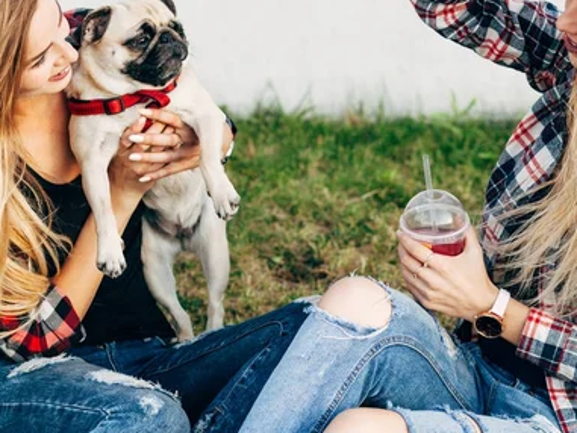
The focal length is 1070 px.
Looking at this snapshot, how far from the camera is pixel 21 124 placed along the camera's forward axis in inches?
110

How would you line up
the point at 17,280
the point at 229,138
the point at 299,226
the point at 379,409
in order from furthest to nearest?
the point at 299,226, the point at 229,138, the point at 17,280, the point at 379,409

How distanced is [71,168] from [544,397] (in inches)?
54.8

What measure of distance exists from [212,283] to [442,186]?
1.34 meters

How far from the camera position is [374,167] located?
15.0 feet

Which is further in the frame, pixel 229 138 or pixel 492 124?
pixel 492 124

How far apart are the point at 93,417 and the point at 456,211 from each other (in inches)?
36.3

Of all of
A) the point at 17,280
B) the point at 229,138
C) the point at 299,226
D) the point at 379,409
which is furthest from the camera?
the point at 299,226

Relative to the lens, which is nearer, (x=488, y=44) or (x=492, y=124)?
(x=488, y=44)

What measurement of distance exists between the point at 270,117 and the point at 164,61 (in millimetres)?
2234

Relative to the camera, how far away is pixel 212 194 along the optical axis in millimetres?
2877

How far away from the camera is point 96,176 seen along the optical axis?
2.80 metres

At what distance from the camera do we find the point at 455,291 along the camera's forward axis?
2.33m

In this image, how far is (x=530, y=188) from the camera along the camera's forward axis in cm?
252

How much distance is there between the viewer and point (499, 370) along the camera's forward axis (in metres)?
2.52

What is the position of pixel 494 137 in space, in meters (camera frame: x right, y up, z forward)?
(0.92, 0.36, 4.75)

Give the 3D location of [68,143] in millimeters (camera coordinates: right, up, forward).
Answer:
(-593, 199, 2916)

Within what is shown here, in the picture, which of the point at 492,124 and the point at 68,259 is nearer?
the point at 68,259

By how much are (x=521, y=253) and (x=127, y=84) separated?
3.67ft

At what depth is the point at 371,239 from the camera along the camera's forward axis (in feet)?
13.4

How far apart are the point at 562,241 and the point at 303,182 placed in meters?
2.18

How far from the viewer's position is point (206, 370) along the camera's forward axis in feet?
8.97

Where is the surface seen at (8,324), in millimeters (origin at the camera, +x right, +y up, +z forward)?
(-676, -261, 2611)
